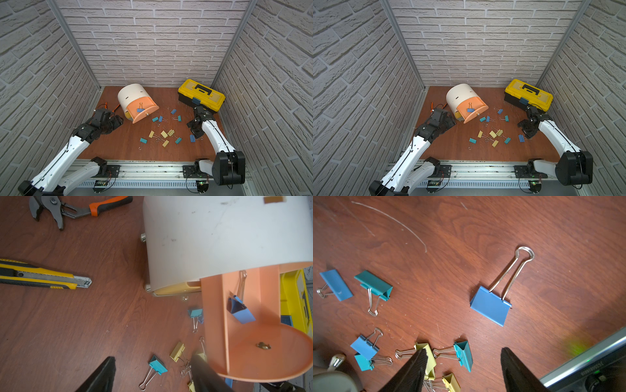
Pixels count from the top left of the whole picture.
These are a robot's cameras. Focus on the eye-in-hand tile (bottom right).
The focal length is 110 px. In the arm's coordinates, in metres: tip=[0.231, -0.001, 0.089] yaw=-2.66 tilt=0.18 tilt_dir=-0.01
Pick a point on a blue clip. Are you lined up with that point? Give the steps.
Blue clip: at (490, 306)
Where the gripper would land: (474, 306)
Gap right in the picture ≈ 0.024 m
Gap up in the picture ≈ 0.011 m
Picture right, in the arm's axes = (cos(yaw), sin(yaw)) = (cos(-2.66), sin(-2.66)) = (-0.886, -0.463)
Picture up, in the arm's axes = (-sin(yaw), cos(yaw)) = (0.463, -0.886)
Move = gap right × picture right + gap up × picture up = 0.024 × (-0.886, -0.463) + 0.011 × (0.463, -0.886) = (-0.016, -0.021) m
Target = tip + move = (0.231, -0.001) + (-0.016, -0.021) = (0.215, -0.022) m
Distance to move = √((-0.016)² + (-0.021)²) = 0.026 m
Lined up (within 0.02 m)? 0.026 ≥ 0.02, so no
